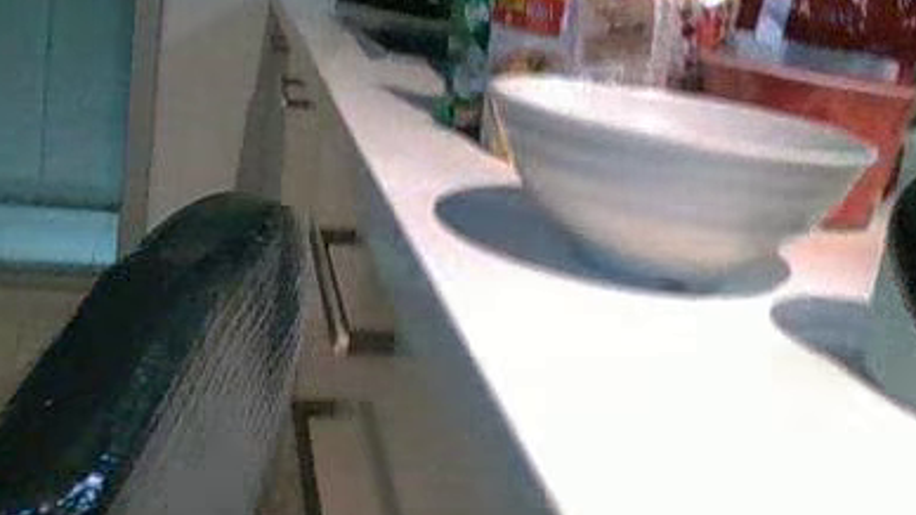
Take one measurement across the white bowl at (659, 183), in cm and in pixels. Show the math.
Physical size ≈ 12.4 cm
Opposite edges: (512, 157), (826, 214)
Size in the image = √((826 − 512)² + (214 − 157)²) = 319 px
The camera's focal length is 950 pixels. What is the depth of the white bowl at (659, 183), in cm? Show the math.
Distance = focal length × physical size ÷ size in the image = 950 × 12.4 ÷ 319 = 36.9 cm
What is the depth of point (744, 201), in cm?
34.4
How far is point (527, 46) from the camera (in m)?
0.57
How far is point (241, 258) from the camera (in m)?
0.08
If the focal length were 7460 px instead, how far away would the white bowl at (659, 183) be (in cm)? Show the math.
Distance = focal length × physical size ÷ size in the image = 7460 × 12.4 ÷ 319 = 290.0 cm
